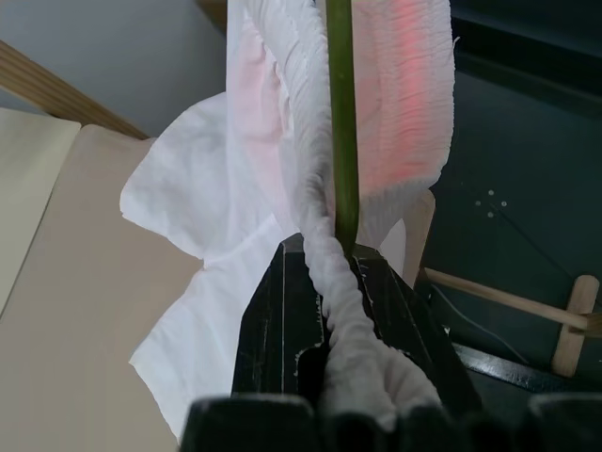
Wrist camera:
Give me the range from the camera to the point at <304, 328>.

61 mm

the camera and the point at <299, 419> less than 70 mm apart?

yes

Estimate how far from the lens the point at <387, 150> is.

133 mm

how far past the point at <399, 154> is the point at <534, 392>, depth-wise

720 mm

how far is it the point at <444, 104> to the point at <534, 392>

979 mm

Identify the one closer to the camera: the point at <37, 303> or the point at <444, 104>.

the point at <444, 104>

